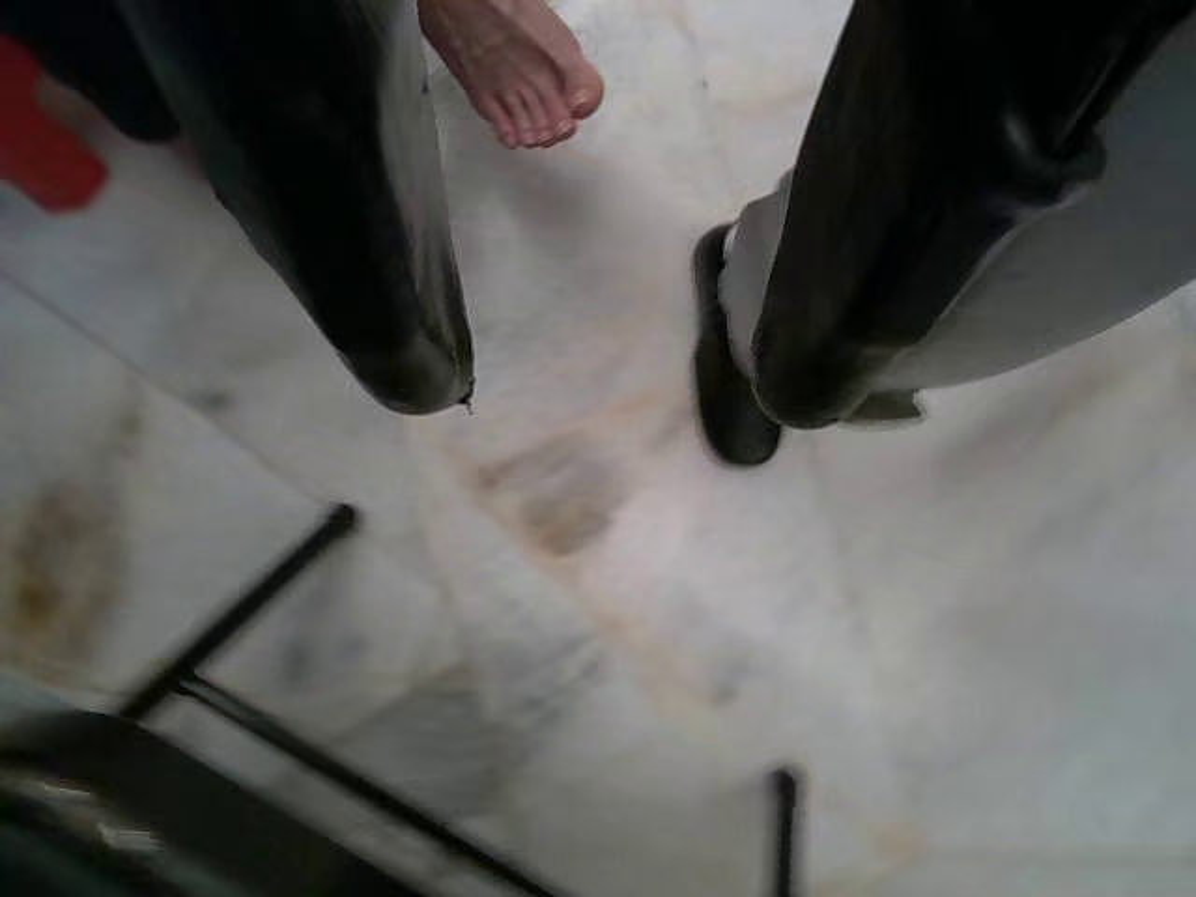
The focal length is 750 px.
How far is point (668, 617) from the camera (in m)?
0.60
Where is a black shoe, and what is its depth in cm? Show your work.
Position in the image: (737, 428)
Opposite edges: (695, 250), (751, 465)
Size in pixels = sqrt((751 - 695)**2 + (465 - 250)**2) = 222 px
Real size ~ 18.0 cm
Depth = focal length * real size / size in pixels = 750 * 18.0 / 222 = 60.8 cm
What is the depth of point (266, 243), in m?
0.07
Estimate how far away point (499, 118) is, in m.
0.48
